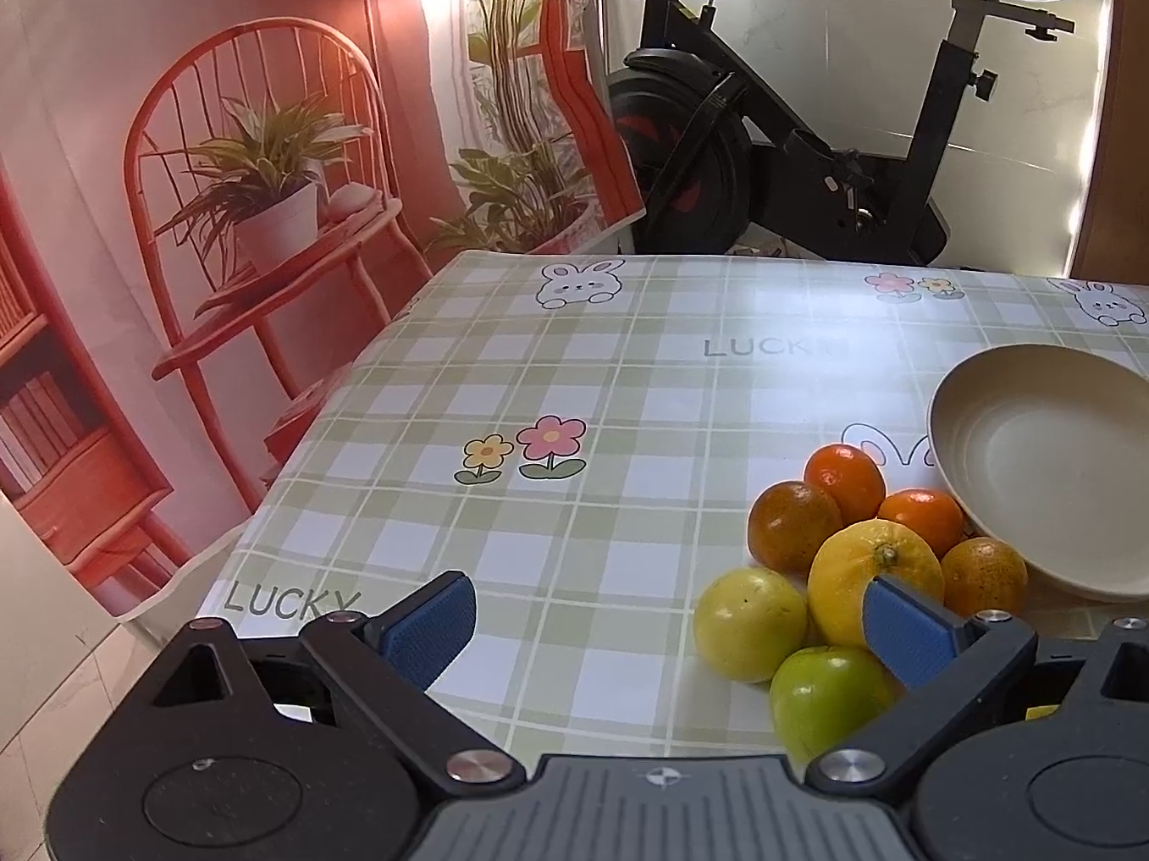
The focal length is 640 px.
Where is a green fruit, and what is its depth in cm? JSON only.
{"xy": [750, 620], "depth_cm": 22.3}
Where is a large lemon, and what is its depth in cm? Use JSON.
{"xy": [872, 548], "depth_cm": 21.3}
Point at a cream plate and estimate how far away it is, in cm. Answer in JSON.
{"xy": [1060, 449], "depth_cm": 31.6}
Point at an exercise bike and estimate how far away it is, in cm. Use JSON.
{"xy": [684, 93], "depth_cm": 109.3}
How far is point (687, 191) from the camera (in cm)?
123.9
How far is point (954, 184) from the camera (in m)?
1.16
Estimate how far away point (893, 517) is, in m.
0.27
